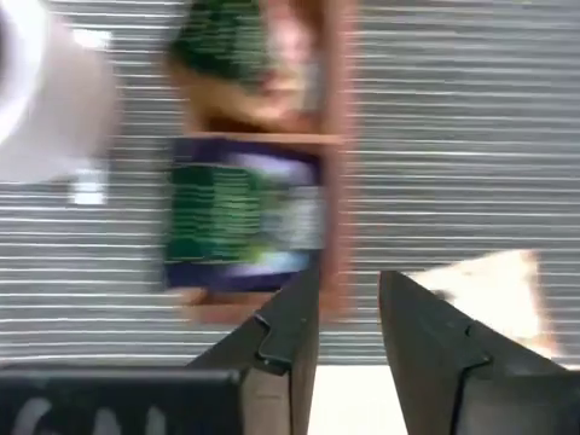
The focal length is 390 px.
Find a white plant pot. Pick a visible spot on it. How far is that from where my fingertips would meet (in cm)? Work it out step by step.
Where the fingertips would meet: pixel (358, 289), depth ≈ 11.0 cm
White plant pot: pixel (41, 128), depth ≈ 16.9 cm
Forward = object depth − fingertip depth = 16.9 − 11.0 = 5.9 cm
Right of the fingertips ≈ -13.3 cm
Down from the fingertips ≈ -6.0 cm
Straight-line distance = √(forward² + right² + down²) = √(5.9² + (-13.3)² + (-6.0)²) = 15.7 cm
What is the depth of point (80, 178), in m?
0.23
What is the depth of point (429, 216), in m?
0.23
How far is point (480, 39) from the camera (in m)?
0.23
